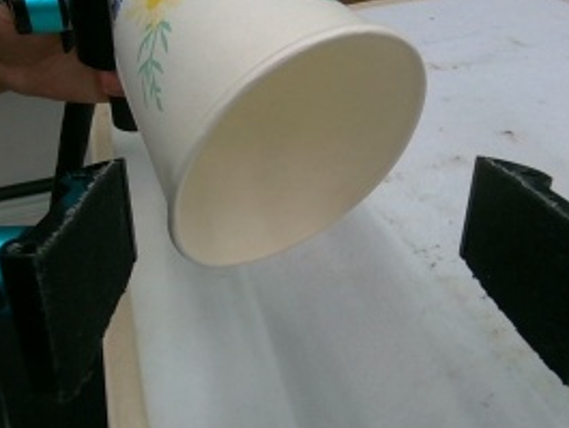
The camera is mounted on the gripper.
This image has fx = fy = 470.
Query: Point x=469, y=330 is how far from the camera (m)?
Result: 0.200 m
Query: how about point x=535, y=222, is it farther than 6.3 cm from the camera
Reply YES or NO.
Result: YES
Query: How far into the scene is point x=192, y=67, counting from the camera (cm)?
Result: 8.9 cm
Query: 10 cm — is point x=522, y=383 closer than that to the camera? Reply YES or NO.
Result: NO
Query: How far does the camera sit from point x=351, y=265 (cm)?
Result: 23.3 cm
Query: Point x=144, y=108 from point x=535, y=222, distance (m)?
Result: 0.082 m
